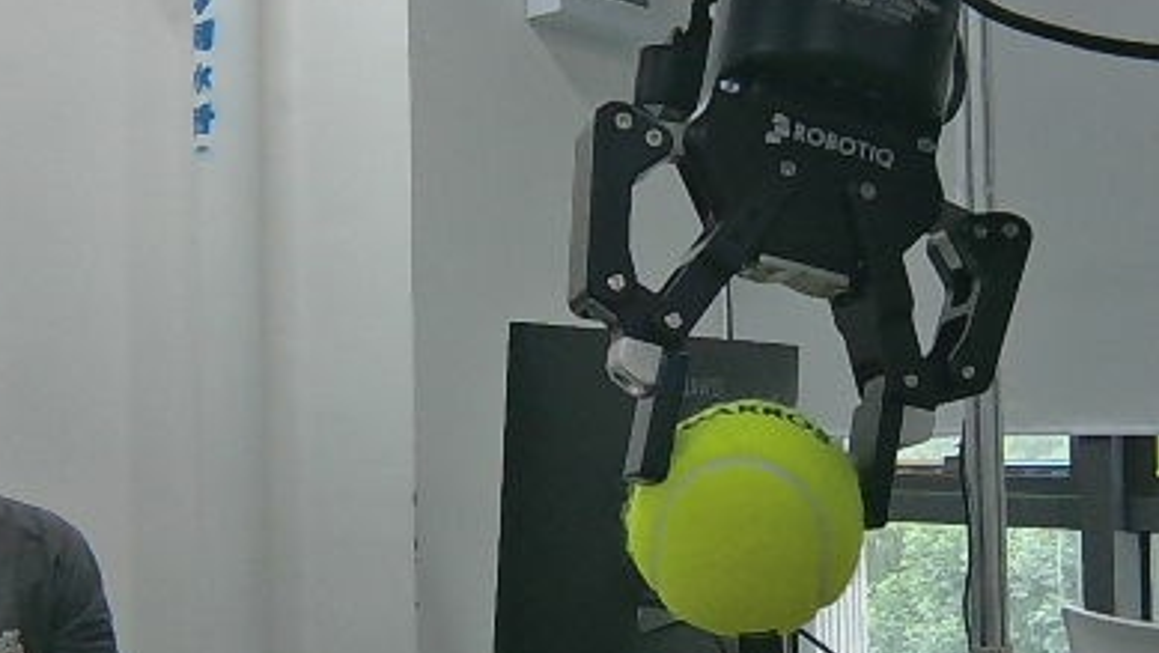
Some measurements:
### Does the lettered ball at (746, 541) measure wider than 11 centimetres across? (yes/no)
No.

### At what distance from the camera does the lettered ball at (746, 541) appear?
The lettered ball at (746, 541) sits about 34.3 centimetres away.

